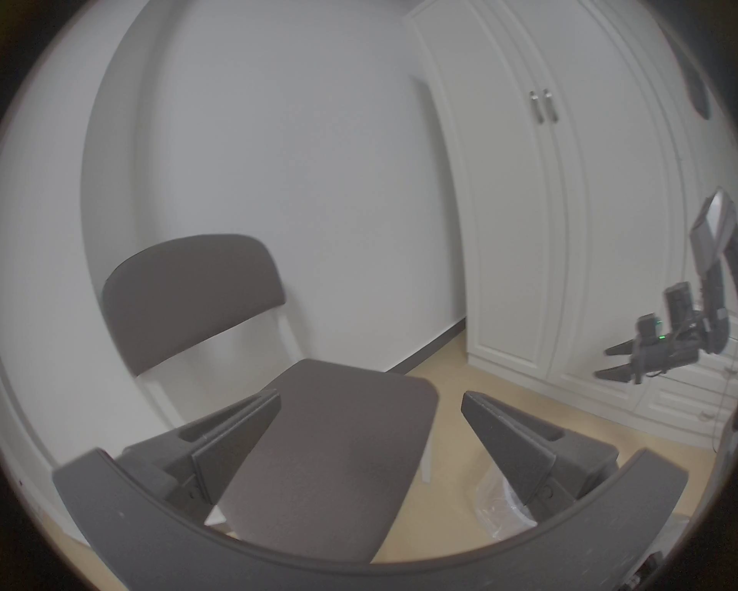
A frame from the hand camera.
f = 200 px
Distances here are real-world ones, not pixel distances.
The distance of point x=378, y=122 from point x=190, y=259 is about 86.7 cm.
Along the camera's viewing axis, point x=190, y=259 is 29.8 cm out.
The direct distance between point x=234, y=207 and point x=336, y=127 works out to 47.3 cm.
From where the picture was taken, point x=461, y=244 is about 110.1 cm away.
